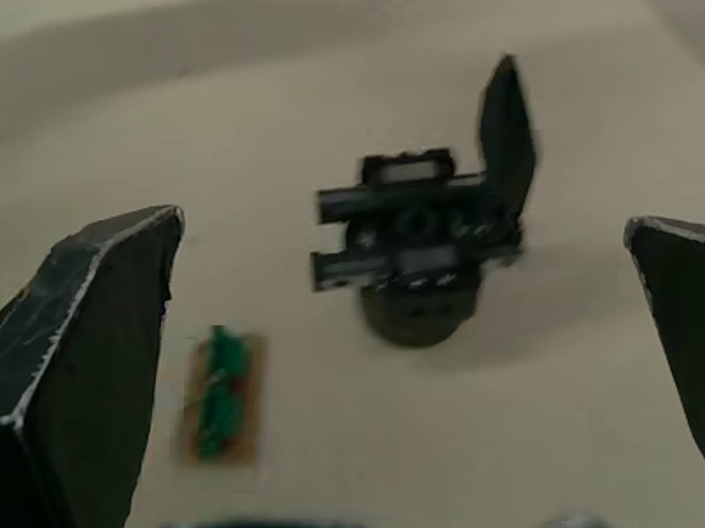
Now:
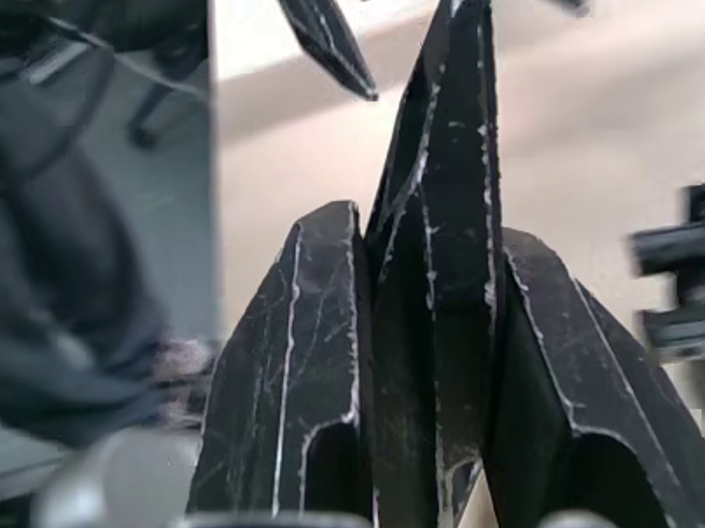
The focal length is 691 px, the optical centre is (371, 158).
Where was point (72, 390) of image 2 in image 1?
out of view
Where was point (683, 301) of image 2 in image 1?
[349, 244]
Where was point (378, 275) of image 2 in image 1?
on the gripper
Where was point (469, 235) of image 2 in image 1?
moved
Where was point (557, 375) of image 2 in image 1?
on the gripper
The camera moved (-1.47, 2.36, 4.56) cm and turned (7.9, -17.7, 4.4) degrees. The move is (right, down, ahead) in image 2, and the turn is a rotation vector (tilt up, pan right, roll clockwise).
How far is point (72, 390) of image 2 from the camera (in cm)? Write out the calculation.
In image 1: out of view, so can't triangulate
Depth ~ 84.5 cm
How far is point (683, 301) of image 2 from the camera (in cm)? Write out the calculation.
In image 1: (349, 244)
Lens distortion: small
With the camera's turn undone = (349, 244) rotated by (-7.9, 17.7, -4.4) degrees = (581, 342)
Parallax in x = 581 - 683 = -102 px
Pixels from centre = 581 - 371 = 210 px
Depth = (focal length * move right - pixels from centre * move ahead) / parallax = (691 * (-1.47) - 210 * 4.56) / (-102) = (-1015.77 - 957.6) / (-102) = -1973.37 / (-102) = 19.3 cm
